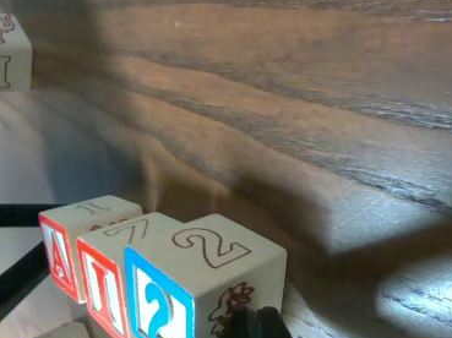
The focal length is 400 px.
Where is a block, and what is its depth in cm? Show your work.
Position in the image: (77, 218)
Edge pixels: (52, 273), (101, 197)
Size in pixels = sqrt((101 - 52)^2 + (273 - 197)^2) = 90 px
Real size ≈ 3.4 cm
Depth = focal length * real size / size in pixels = 400 * 3.4 / 90 = 15.1 cm
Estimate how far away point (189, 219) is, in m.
0.131
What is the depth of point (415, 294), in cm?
7.8
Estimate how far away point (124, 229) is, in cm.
13.0
